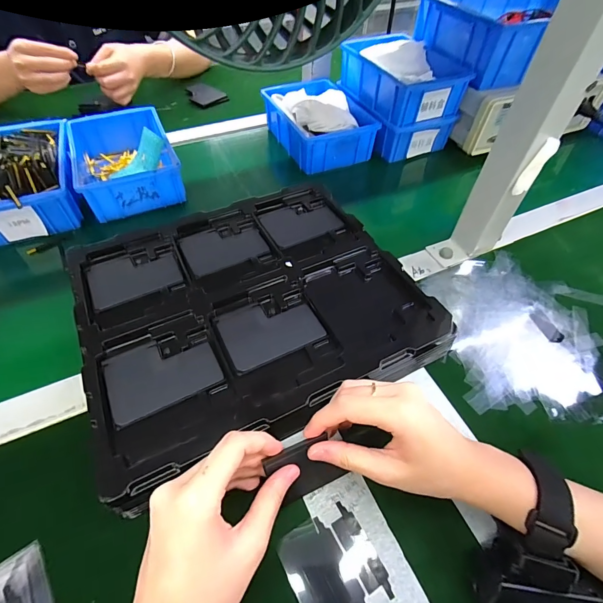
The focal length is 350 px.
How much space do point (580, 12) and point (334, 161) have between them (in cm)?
34.5

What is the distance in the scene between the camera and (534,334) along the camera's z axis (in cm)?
38.7

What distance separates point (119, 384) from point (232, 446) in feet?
0.471

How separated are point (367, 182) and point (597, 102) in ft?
1.464

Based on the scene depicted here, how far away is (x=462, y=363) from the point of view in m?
0.365

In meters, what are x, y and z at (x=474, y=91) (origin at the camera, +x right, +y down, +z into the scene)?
(0.274, -0.333, 0.554)

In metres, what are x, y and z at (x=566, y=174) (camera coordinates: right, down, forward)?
(0.562, -0.270, 0.743)

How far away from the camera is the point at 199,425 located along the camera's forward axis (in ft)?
0.903

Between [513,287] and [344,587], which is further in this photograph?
[513,287]

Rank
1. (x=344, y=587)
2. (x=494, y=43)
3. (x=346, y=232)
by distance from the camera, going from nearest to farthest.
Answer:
1. (x=344, y=587)
2. (x=346, y=232)
3. (x=494, y=43)

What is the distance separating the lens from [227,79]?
0.797 m

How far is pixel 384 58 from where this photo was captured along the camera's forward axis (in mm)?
590

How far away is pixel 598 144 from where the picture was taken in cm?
68.9

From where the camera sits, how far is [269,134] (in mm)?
680

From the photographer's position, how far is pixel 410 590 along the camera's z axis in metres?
0.249

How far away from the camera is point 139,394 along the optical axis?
0.964 feet

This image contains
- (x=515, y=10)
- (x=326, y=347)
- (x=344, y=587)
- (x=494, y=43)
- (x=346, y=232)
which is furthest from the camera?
(x=515, y=10)

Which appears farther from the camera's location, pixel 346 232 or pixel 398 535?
pixel 346 232

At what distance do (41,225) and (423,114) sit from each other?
0.583 meters

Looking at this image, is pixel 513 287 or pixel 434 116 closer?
pixel 513 287

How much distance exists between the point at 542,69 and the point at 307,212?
0.267m

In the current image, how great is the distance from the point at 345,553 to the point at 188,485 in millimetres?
144

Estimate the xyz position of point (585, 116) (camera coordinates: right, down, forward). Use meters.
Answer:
(0.540, -0.351, 0.665)
